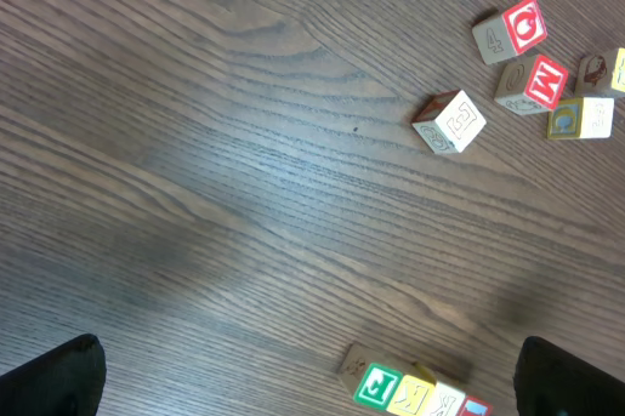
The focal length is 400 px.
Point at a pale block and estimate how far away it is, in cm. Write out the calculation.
Pixel: (530, 85)
Edges: (504, 72), (559, 98)
Size in pixels = √((559 - 504)² + (98 - 72)²) = 61 px
Physical size ≈ 4.2 cm
Distance from the camera = focal length · physical size / size in pixels = 400 · 4.2 / 61 = 27.5 cm
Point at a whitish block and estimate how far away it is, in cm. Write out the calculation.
Pixel: (450, 121)
Edges: (432, 101), (467, 145)
Size in pixels = √((467 - 432)² + (145 - 101)²) = 56 px
Physical size ≈ 3.9 cm
Distance from the camera = focal length · physical size / size in pixels = 400 · 3.9 / 56 = 27.9 cm
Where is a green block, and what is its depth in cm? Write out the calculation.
Pixel: (382, 377)
Edges: (369, 405), (387, 368)
Size in pixels = √((387 - 369)² + (405 - 368)²) = 41 px
Physical size ≈ 2.9 cm
Distance from the camera = focal length · physical size / size in pixels = 400 · 2.9 / 41 = 28.3 cm
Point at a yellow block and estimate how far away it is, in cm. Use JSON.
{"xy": [413, 395], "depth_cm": 28.1}
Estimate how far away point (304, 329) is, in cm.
28.2
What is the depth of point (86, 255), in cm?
23.3
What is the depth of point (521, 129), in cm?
31.3
